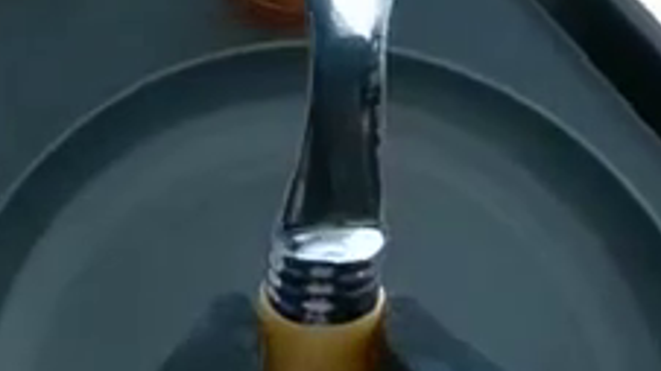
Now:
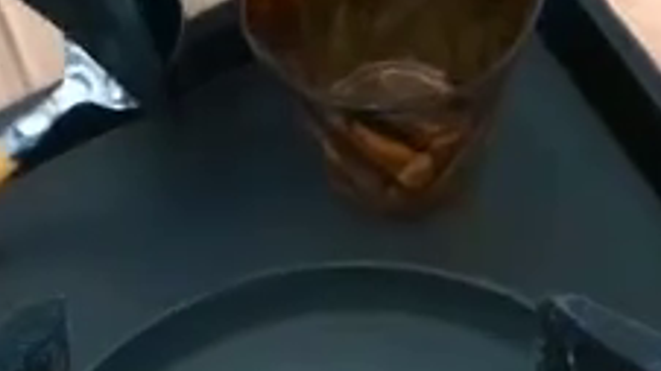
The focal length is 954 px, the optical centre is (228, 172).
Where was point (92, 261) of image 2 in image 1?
[1, 80]
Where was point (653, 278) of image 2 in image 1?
[533, 52]
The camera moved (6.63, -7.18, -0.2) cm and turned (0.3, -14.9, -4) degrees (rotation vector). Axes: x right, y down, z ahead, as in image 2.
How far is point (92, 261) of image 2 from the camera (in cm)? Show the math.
Match in image 1: (1, 80)
Lens distortion: small
With the camera's turn undone = (1, 80) rotated by (-0.3, 14.9, 4) degrees = (260, 81)
Parallax in y = 81 − 261 = -180 px
Pixels from centre = 81 − 172 = -91 px
Depth = (focal length × move down − pixels from centre × move ahead) / parallax = (954 × (-7.18) − (-91) × (-0.2)) / (-180) = (-6849.72 − 18.2) / (-180) = -6867.92 / (-180) = 38.2 cm
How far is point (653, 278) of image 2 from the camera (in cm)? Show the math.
Match in image 1: (533, 52)
Lens distortion: small
With the camera's turn undone = (533, 52) rotated by (-0.3, 14.9, 4) degrees = (847, 75)
Parallax in y = 75 − 278 = -203 px
Pixels from centre = 75 − 172 = -97 px
Depth = (focal length × move down − pixels from centre × move ahead) / parallax = (954 × (-7.18) − (-97) × (-0.2)) / (-203) = (-6849.72 − 19.4) / (-203) = -6869.12 / (-203) = 33.8 cm
